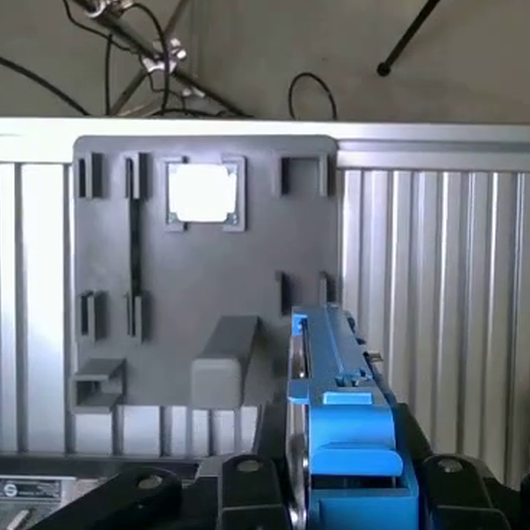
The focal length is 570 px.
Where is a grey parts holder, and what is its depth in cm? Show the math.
Position in the image: (207, 236)
Edge pixels: (75, 274), (338, 274)
Size in pixels = 338 - 75 = 263 px
Actual size ≈ 20.8 cm
Distance = focal length × actual size / size in pixels = 570 × 20.8 / 263 = 45.1 cm
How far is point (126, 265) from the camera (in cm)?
42.5
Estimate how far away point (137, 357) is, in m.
0.453
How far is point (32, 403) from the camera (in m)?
0.459
